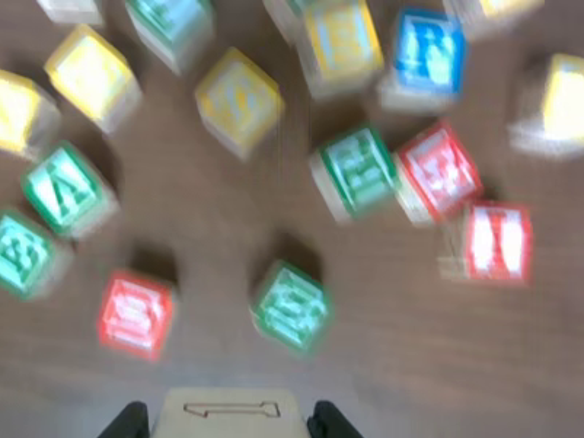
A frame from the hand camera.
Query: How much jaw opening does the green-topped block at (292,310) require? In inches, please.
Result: It measures about 1.4 inches.
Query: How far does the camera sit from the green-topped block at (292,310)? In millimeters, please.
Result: I'd estimate 226 millimeters.
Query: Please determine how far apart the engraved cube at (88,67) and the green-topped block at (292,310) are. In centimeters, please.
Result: About 15.1 centimeters, straight-line.
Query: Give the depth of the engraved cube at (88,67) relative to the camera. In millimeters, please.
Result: Approximately 224 millimeters.
